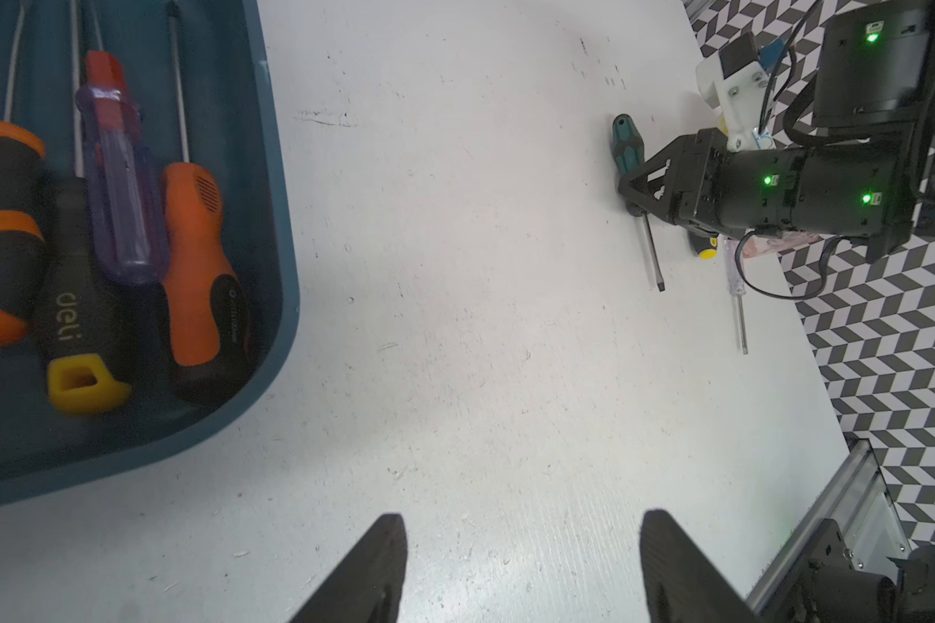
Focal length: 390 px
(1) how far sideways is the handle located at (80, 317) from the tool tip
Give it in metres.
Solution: 0.154 metres to the left, more or less.
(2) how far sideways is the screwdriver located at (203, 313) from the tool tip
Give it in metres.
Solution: 0.122 metres to the left, more or less.
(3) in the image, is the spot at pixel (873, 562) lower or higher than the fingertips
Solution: In the image, the spot at pixel (873, 562) appears lower than the fingertips.
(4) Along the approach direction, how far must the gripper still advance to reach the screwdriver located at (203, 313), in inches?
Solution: 3.0 inches forward.
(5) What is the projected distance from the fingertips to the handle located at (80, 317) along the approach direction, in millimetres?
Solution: 61 millimetres in the pointing direction.
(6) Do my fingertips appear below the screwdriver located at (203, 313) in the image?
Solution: Yes.
